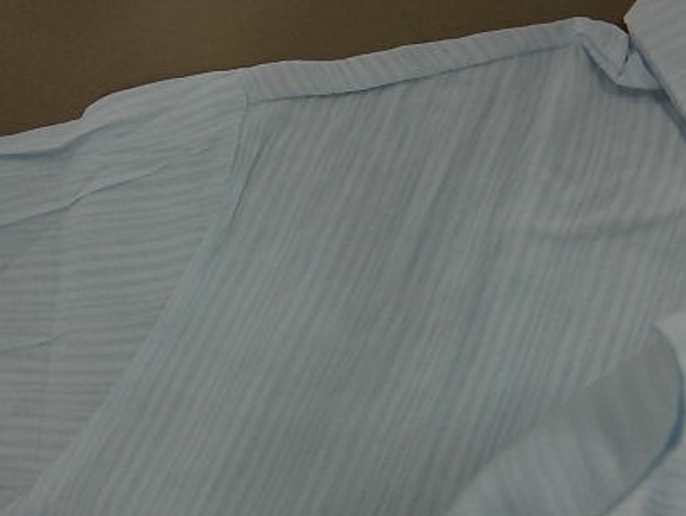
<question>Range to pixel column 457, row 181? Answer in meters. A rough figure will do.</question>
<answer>I'd say 0.30 meters.</answer>
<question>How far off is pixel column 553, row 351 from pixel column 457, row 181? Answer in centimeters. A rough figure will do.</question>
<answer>Around 7 centimeters, point to point.</answer>
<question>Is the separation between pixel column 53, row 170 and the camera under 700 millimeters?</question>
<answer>Yes.</answer>
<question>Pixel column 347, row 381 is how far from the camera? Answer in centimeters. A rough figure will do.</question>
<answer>Its depth is about 29 centimeters.</answer>
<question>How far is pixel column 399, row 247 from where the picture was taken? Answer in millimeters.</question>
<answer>Depth: 296 millimeters.</answer>
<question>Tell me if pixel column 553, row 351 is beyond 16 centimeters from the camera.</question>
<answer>Yes.</answer>
